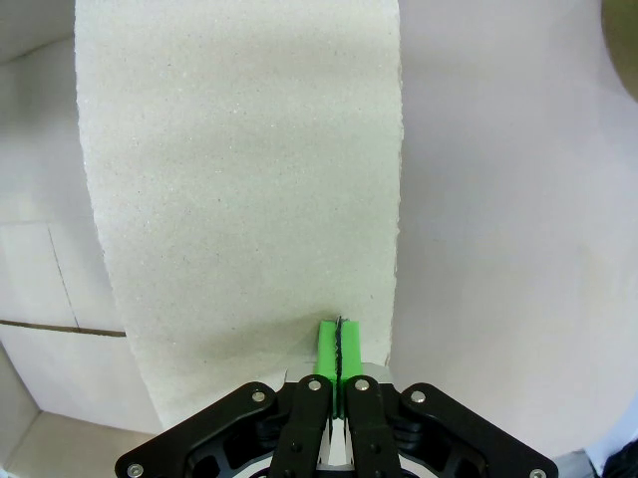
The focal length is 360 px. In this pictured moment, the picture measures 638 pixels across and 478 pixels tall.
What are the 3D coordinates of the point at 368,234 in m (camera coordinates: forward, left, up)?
(0.136, -0.018, 0.005)

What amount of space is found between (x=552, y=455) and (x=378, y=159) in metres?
0.43

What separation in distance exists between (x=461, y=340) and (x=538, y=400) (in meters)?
0.14

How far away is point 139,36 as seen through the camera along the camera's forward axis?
0.09 metres

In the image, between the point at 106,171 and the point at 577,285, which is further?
the point at 577,285

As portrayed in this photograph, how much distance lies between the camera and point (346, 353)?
0.12 meters

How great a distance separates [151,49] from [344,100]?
0.219 feet

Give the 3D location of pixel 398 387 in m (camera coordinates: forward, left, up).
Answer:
(0.264, -0.061, -0.110)

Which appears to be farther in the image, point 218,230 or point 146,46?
point 218,230

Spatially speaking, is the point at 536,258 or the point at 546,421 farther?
the point at 546,421

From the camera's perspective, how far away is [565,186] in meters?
0.21

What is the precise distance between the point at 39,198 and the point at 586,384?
509 mm

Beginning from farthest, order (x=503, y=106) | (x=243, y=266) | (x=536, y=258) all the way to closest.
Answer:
(x=536, y=258) > (x=503, y=106) > (x=243, y=266)

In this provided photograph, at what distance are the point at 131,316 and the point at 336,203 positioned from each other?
9.4 cm

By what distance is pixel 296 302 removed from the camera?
144mm

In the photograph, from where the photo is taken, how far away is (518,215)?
21.4 centimetres

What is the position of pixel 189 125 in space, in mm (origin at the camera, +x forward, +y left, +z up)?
(111, 43, 41)

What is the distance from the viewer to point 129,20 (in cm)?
8.7

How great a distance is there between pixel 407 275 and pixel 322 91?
145 mm

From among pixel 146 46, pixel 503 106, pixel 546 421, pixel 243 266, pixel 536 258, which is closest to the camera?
pixel 146 46

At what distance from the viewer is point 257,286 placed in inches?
5.47

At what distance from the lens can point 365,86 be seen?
0.380ft

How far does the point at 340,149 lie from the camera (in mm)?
124
